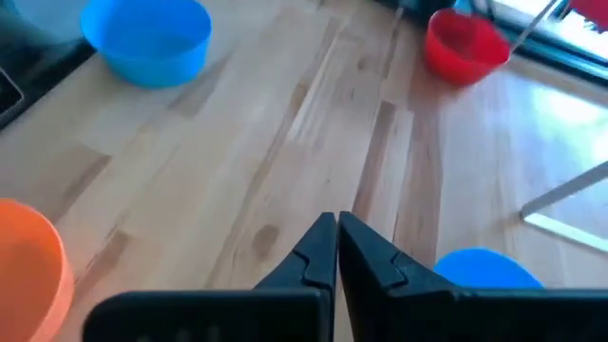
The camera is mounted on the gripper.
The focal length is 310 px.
(1) From where this photo was taken, how far away is the spot at pixel (241, 224)?
Solution: About 27.5 centimetres.
(2) Could you estimate how far the spot at pixel (505, 264) is from the camera?
Solution: The depth is 25.6 centimetres.
(3) What distance is the spot at pixel (154, 278) from the camera at?
Solution: About 23.9 centimetres.
(4) Estimate the camera's range to the spot at pixel (265, 141).
Solution: Depth: 32.6 centimetres.
(5) Please tell me the depth of the spot at pixel (126, 187) as seen from the camera.
Solution: 27.2 centimetres.
